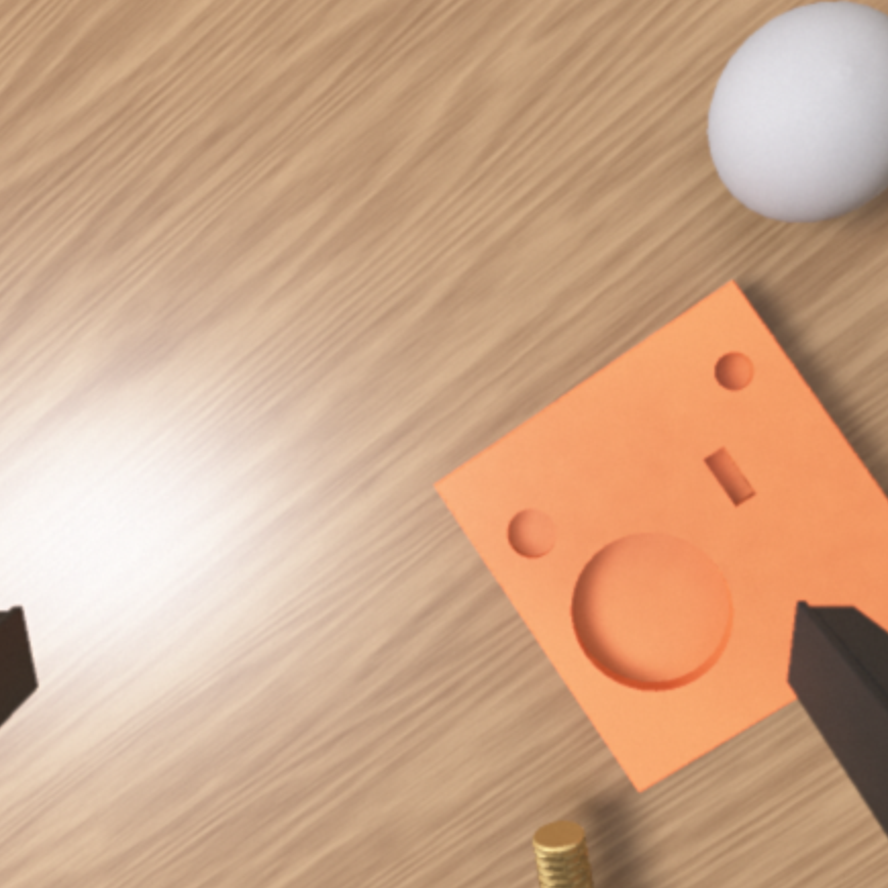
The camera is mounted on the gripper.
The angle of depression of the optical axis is 78 degrees.
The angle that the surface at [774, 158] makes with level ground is 51 degrees.
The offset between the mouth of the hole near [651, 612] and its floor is 0.6 cm.
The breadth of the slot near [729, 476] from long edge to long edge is 0.5 cm.
